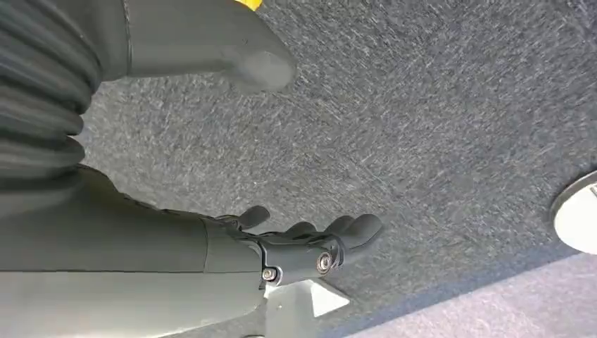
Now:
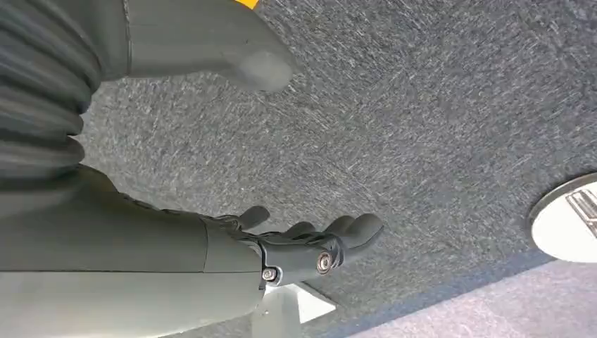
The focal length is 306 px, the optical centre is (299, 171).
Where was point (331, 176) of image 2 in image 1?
[345, 169]
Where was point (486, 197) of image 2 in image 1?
[505, 188]
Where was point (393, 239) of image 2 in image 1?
[408, 232]
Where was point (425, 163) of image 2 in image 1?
[442, 153]
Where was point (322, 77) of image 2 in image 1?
[335, 66]
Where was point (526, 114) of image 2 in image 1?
[551, 101]
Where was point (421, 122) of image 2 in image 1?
[438, 112]
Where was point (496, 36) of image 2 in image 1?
[519, 19]
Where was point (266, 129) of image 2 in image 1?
[278, 122]
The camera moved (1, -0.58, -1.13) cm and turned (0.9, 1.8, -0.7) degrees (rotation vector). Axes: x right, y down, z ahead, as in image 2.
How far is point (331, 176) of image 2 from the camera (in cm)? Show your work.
In image 1: (345, 169)
Lens distortion: small
With the camera's turn undone = (345, 169) rotated by (-0.9, -1.8, 0.7) degrees = (335, 174)
Disparity in x = 335 - 331 = 4 px, too small to triangulate
Estimated depth ≈ 87.2 cm
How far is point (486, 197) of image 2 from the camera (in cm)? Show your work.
In image 1: (505, 188)
Lens distortion: small
With the camera's turn undone = (505, 188) rotated by (-0.9, -1.8, 0.7) degrees = (491, 195)
Disparity in x = 491 - 486 = 5 px, too small to triangulate
Estimated depth ≈ 85.3 cm
